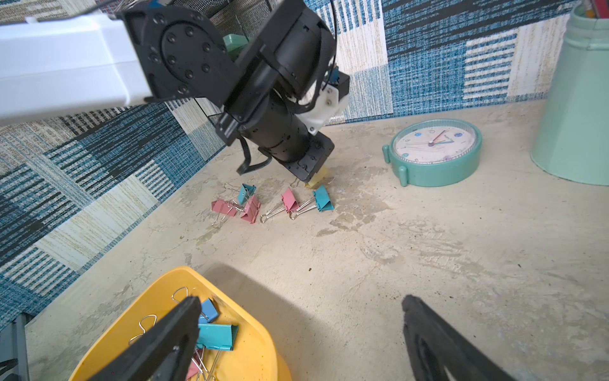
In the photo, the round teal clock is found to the right of the gripper.
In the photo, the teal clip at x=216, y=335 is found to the left of the gripper.
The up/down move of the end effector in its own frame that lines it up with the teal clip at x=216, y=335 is 7.0 inches down.
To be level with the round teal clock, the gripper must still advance 10.0 inches.
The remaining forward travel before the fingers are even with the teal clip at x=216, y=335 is 3.8 inches.
